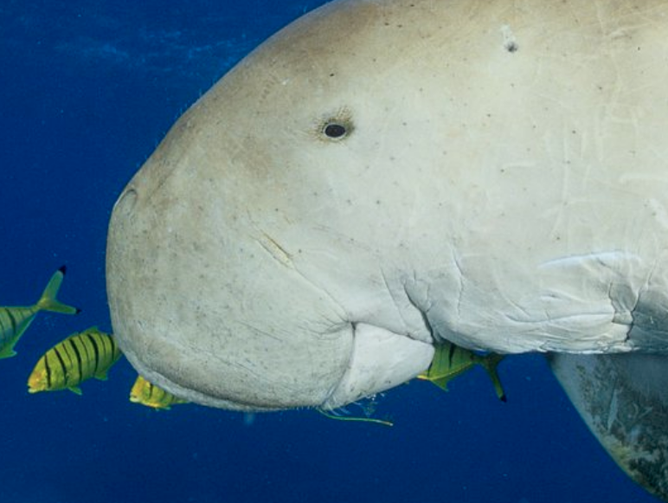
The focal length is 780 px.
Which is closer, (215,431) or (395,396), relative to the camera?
(215,431)

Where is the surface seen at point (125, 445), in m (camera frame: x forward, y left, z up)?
(28.52, 7.33, -6.83)

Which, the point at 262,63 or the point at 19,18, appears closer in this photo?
the point at 262,63

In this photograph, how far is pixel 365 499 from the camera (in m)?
23.3

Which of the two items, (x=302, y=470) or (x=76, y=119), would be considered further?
(x=76, y=119)

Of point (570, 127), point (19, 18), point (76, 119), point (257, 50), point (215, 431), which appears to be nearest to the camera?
point (570, 127)

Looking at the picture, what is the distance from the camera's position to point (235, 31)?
22.6 metres

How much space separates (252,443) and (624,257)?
1064 inches

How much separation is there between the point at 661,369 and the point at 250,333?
146 centimetres

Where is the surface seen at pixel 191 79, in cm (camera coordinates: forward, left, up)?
(2733, 497, 606)

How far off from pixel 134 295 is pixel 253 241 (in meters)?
0.27

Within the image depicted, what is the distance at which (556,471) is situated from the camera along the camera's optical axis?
42.0 m

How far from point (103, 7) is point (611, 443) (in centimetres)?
2139

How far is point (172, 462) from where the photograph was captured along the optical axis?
83.0ft

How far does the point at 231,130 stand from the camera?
149 cm

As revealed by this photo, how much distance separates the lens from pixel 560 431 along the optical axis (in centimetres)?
6170

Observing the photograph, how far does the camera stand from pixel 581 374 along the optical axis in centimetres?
246

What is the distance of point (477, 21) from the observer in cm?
139

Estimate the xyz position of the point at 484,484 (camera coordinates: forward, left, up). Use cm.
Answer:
(2961, -572, -872)

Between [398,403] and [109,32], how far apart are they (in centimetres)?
2620

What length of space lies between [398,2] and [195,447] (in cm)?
2656

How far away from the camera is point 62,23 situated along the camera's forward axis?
74.3ft

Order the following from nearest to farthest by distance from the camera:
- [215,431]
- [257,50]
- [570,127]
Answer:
[570,127] < [257,50] < [215,431]
